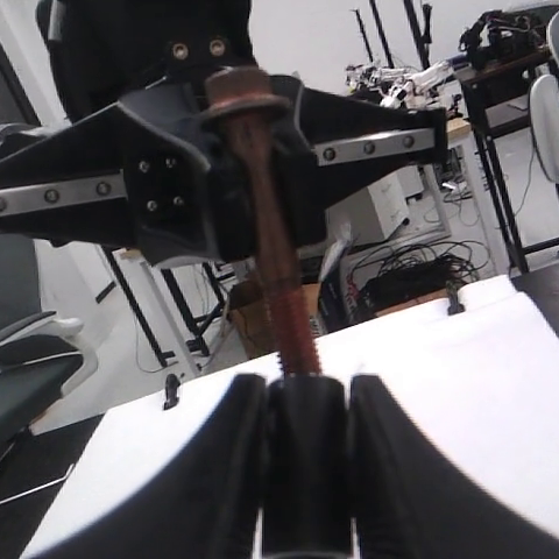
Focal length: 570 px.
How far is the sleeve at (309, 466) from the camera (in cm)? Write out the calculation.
Physical size ≈ 1.5 cm
Edges: (268, 466), (347, 466)
Size in the image = 347 - 268 = 79 px
Distance = focal length × physical size / size in the image = 570 × 1.5 / 79 = 10.8 cm
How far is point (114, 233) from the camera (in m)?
0.183
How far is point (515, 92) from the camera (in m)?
2.021
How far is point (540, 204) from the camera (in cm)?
296.5
